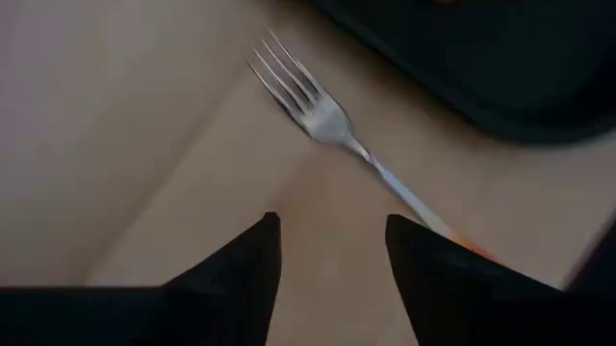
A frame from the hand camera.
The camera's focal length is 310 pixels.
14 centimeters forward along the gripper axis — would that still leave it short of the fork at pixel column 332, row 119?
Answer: no
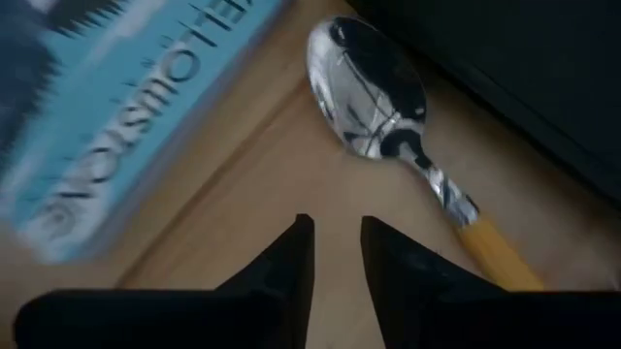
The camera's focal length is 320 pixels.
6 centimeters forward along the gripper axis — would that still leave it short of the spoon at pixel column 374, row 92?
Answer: no
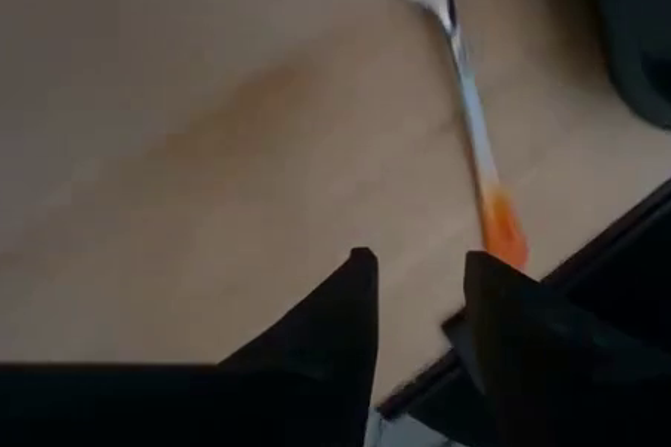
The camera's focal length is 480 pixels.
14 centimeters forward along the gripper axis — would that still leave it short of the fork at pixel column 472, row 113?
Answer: no
